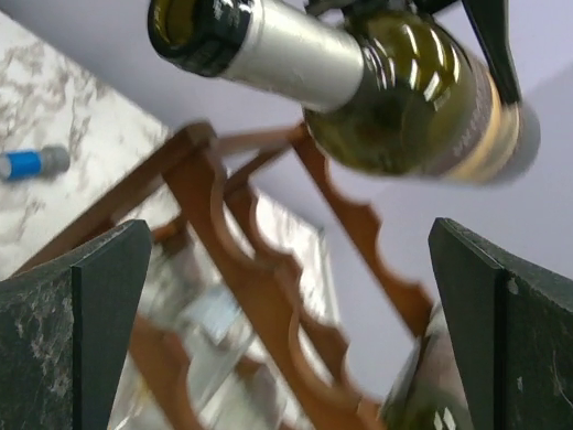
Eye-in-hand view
To land on the rack seen at <183, 165>, should the wine bottle seen at <393, 90> move up or down on screen?
(A) down
(B) up
Answer:
(A)
The rack seen at <183, 165> is where the wine bottle seen at <393, 90> needs to go. Does it have to move closer to the camera or farther from the camera?
(A) farther
(B) closer
Answer:
(A)
Should the robot shift its gripper right or left to make more space between the gripper and the wine bottle seen at <393, 90>?
(A) left
(B) right
Answer:
(A)
Hey, the gripper's getting a bit close to the rack seen at <183, 165> — which way should it scoot sideways to back off?
(A) left
(B) right
Answer:
(B)
